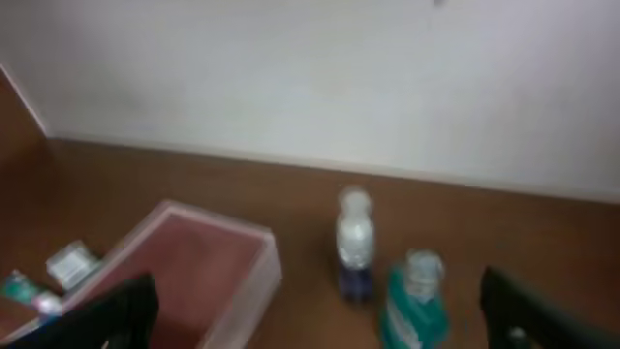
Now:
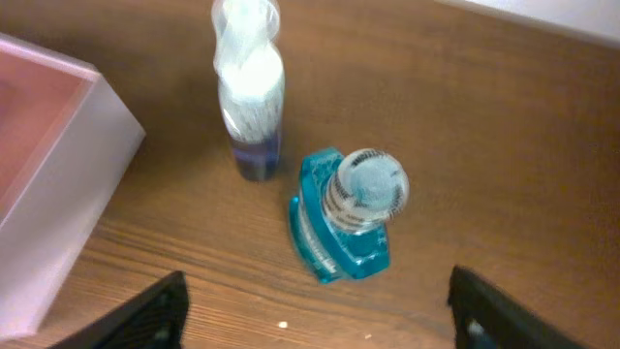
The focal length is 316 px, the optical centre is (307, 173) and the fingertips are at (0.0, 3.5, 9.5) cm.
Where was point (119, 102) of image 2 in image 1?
[276, 254]
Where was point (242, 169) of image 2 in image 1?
[346, 299]
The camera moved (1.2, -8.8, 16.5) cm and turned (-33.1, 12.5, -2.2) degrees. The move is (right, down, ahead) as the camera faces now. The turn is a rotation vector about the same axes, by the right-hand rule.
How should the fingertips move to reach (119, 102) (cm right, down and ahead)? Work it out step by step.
Same point in image 1: (276, 254)
Lens distortion: small
With the camera's turn undone = (276, 254) rotated by (33.1, -12.5, 2.2) degrees = (200, 62)
Parallax in x = 200 - 119 = 81 px
Pixels from centre = 200 - 307 = -107 px
Depth = (focal length * move right - pixels from centre * move ahead) / parallax = (316 * 1.2 - (-107) * 16.5) / 81 = (379.2 - (-1765.5)) / 81 = 2144.7 / 81 = 26.5 cm
Right of the camera = (x - centre x) * depth / focal length = (119 - 307) * 26.5 / 316 = -15.8 cm
Down from the camera = (y - centre y) * depth / focal length = (102 - 173) * 26.5 / 316 = -6.0 cm
From the fingertips = (right, down, depth) - fingertips = (-15.8, -6.0, 26.5) - (0.0, 3.5, 9.5) = (-15.8, -9.5, 17.0) cm
If I closed now, would that point be between the fingertips? no
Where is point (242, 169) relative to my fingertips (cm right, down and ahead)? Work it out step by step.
Same point in image 1: (346, 299)
Lens distortion: small
With the camera's turn undone = (346, 299) rotated by (33.1, -12.5, 2.2) degrees = (274, 109)
Parallax in y = 109 - 169 = -60 px
Pixels from centre = 109 - 173 = -64 px
Depth = (focal length * move down - pixels from centre * move ahead) / parallax = (316 * (-8.8) - (-64) * 16.5) / (-60) = (-2780.8 - (-1056)) / (-60) = -1724.8 / (-60) = 28.7 cm
Right of the camera = (x - centre x) * depth / focal length = (242 - 307) * 28.7 / 316 = -5.9 cm
Down from the camera = (y - centre y) * depth / focal length = (169 - 173) * 28.7 / 316 = -0.4 cm
From the fingertips = (right, down, depth) - fingertips = (-5.9, -0.4, 28.7) - (0.0, 3.5, 9.5) = (-5.9, -3.9, 19.2) cm
If I closed now, would that point be between the fingertips? no
